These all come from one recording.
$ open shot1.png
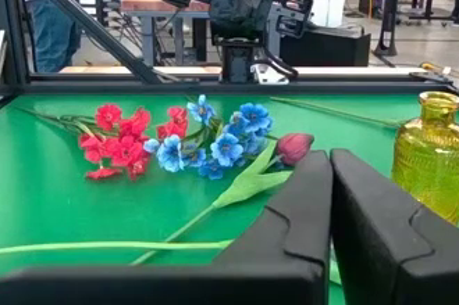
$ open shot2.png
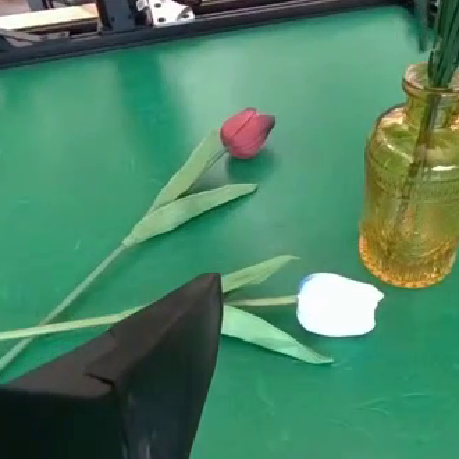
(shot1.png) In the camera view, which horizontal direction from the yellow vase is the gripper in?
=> Left
